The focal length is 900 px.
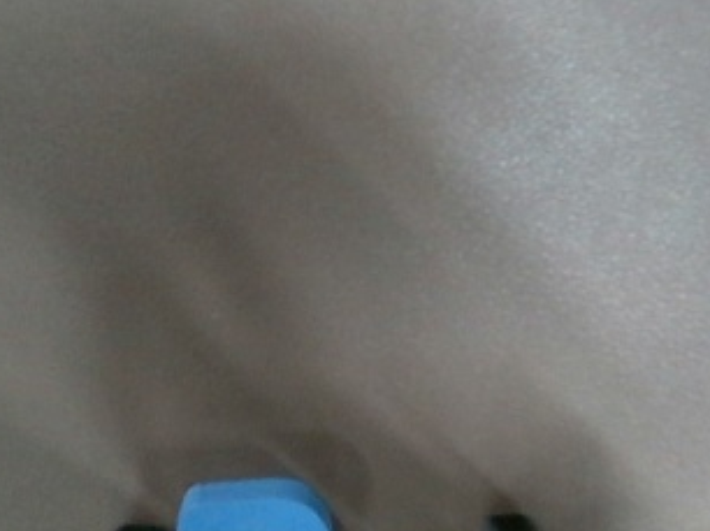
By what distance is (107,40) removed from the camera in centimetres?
13.2

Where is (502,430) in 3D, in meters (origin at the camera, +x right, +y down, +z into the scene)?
(0.024, 0.026, 0.145)

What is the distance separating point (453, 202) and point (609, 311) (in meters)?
0.030

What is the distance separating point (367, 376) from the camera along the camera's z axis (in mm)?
143

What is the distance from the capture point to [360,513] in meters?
0.148

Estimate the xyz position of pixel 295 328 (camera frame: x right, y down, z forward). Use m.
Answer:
(-0.009, 0.010, 0.141)

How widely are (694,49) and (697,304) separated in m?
0.040

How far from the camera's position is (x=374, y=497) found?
5.81 inches

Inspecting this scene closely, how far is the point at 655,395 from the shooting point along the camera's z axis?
0.472 ft

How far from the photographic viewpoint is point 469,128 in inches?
5.30

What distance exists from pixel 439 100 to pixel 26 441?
0.084m

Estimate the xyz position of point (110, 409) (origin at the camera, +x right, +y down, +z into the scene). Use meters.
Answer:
(-0.038, 0.023, 0.144)

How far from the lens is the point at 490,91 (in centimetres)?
13.3

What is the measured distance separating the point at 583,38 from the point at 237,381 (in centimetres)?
7.5

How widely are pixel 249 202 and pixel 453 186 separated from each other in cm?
3.1

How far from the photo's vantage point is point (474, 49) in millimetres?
132

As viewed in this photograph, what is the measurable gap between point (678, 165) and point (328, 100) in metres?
0.055

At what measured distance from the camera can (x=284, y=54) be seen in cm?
13.2
